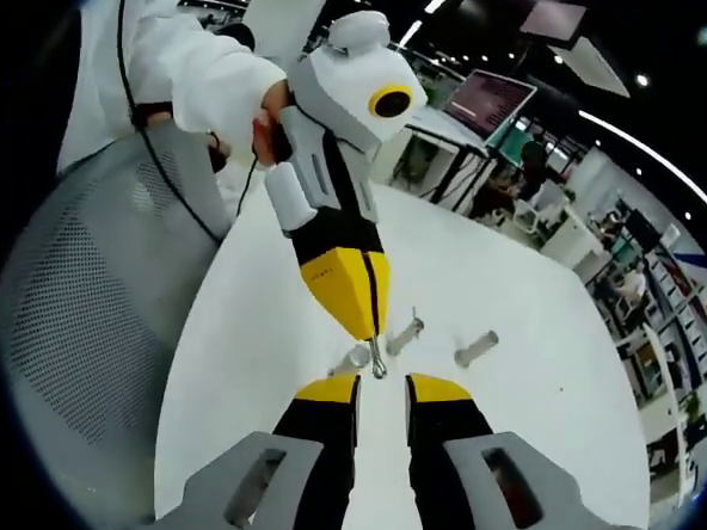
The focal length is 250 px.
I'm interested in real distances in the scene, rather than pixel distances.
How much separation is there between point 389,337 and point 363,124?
0.236m

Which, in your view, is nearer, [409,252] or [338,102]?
[338,102]

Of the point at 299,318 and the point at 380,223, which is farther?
the point at 380,223

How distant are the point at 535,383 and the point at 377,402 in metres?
0.290

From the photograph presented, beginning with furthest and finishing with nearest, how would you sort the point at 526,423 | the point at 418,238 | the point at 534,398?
1. the point at 418,238
2. the point at 534,398
3. the point at 526,423

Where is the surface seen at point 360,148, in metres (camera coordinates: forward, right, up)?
(0.169, 0.004, 0.084)

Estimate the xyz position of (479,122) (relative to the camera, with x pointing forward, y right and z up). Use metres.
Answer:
(0.552, 0.339, 0.394)

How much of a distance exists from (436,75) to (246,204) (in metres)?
5.409

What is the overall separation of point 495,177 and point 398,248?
223.5 centimetres

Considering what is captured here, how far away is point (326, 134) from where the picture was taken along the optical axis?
0.472ft

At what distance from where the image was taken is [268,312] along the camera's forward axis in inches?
10.40

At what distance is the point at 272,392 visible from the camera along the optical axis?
207 millimetres

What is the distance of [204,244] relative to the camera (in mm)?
287

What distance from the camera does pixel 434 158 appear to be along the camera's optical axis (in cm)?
200.8

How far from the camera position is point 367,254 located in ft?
0.459

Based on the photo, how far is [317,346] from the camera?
0.257 m

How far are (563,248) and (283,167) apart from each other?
12.096 feet

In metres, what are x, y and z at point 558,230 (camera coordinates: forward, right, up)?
(2.626, 2.800, 0.469)

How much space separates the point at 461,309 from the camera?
37.1 cm

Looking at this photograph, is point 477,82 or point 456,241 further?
point 477,82

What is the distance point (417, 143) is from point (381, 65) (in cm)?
228.4

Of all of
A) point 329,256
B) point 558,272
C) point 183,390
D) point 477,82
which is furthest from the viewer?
point 558,272

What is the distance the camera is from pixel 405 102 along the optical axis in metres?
0.126
